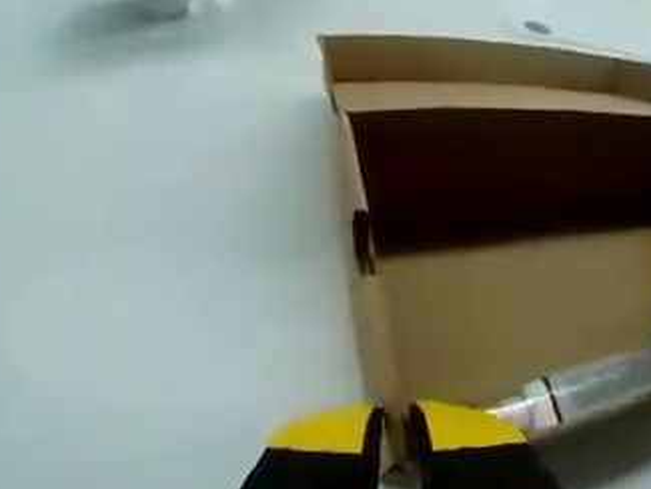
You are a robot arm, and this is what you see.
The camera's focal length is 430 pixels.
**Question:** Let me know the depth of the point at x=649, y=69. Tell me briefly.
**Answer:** Maybe 27.9cm.

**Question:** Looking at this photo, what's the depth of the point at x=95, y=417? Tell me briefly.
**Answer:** 19.3cm.

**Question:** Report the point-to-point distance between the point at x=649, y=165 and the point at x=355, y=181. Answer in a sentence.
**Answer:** My estimate is 22.2cm.

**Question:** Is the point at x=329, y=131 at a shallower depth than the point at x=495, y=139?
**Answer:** nope

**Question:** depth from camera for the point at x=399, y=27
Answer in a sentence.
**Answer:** It's roughly 44.1cm from the lens.

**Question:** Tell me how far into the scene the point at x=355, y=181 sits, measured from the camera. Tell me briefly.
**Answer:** Approximately 15.7cm.

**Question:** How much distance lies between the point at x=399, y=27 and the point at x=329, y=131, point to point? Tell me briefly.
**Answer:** 21.8cm

